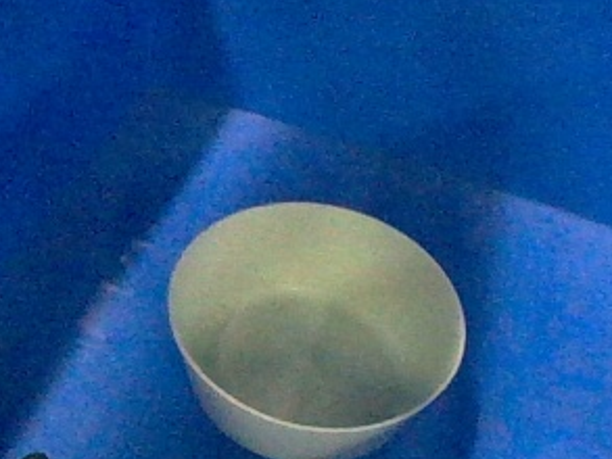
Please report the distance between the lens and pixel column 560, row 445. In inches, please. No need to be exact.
Somewhere near 14 in.
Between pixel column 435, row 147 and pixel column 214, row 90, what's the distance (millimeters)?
Roughly 132 mm in a straight line.
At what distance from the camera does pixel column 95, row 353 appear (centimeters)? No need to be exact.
Roughly 35 cm.
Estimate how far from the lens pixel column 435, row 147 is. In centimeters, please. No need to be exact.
That's 47 cm.
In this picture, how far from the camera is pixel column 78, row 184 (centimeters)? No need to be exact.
Pixel column 78, row 184 sits about 43 cm away.
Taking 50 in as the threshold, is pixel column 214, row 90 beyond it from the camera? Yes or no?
no
